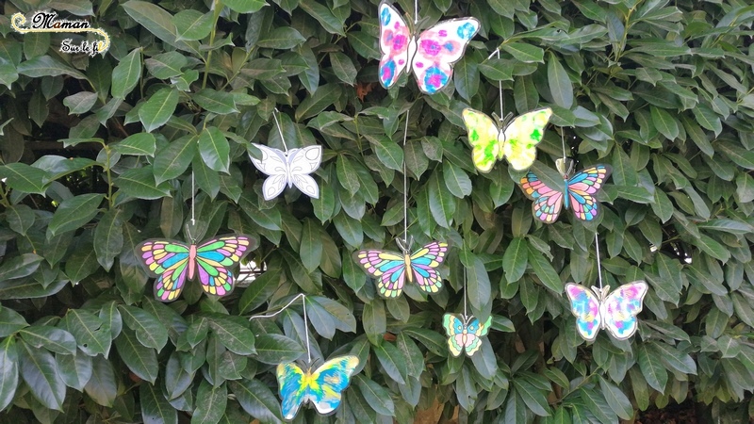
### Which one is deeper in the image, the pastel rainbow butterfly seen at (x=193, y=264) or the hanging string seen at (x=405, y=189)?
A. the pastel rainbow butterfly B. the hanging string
B. the hanging string

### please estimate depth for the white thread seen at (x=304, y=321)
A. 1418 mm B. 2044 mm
A. 1418 mm

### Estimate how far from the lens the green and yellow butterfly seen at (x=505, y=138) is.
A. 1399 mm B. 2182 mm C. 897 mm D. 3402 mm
A. 1399 mm

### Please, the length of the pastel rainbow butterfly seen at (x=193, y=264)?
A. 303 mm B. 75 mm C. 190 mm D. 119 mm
C. 190 mm

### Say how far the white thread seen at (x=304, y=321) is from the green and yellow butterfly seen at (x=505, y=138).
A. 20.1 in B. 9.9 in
A. 20.1 in

